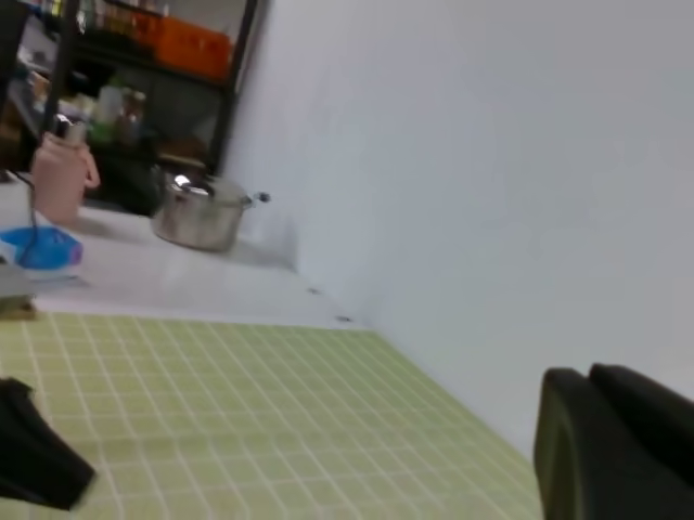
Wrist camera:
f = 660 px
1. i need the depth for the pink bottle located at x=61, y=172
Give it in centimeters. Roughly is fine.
~131cm.
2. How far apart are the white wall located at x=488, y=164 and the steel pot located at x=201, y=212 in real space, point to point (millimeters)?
~639mm.
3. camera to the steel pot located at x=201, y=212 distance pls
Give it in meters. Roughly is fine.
~1.42m.
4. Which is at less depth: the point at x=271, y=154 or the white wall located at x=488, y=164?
The white wall located at x=488, y=164.
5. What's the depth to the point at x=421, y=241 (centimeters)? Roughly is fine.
~121cm.
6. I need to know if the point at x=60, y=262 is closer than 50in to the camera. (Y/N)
Y.
